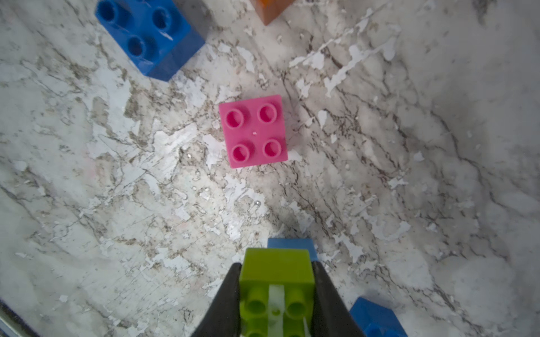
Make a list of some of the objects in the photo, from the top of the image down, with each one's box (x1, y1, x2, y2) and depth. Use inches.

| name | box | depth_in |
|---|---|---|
| blue toy block | [95, 0, 205, 81] | 3.4 |
| pink toy block | [219, 95, 288, 168] | 3.8 |
| blue toy block | [267, 238, 318, 262] | 5.0 |
| blue toy block | [350, 297, 407, 337] | 5.2 |

